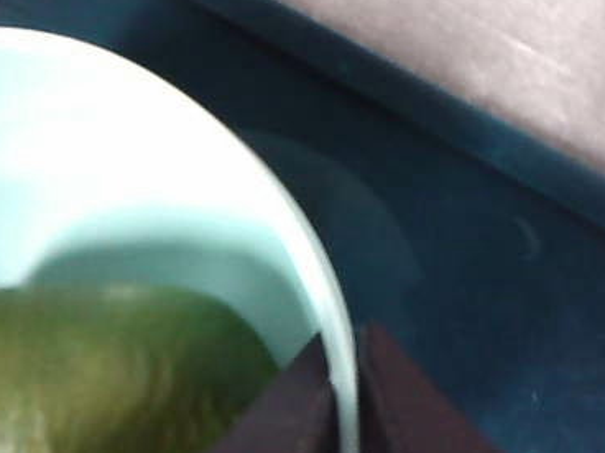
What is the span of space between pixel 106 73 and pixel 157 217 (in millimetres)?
40

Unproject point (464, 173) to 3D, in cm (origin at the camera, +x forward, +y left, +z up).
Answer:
(16.4, -3.6, 1.2)

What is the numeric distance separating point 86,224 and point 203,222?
0.027 m

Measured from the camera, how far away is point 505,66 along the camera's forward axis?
16.5 centimetres

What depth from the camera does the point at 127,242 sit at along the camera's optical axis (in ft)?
0.514

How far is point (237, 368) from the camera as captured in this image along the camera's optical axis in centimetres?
13.8

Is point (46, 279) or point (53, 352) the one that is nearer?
point (53, 352)

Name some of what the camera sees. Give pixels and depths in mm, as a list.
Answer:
- dull green avocado (38,412): 124 mm

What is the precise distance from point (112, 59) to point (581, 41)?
0.104m

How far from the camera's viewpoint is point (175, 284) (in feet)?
0.512

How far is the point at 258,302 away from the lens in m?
0.146

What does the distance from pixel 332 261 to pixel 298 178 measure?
2.1 cm

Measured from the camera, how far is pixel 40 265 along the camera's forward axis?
0.163 meters

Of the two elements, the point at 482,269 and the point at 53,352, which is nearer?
the point at 53,352

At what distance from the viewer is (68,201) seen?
15.7cm

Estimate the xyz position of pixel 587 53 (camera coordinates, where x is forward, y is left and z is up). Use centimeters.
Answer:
(16.1, -6.4, 3.9)

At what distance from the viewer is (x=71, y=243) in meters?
0.160
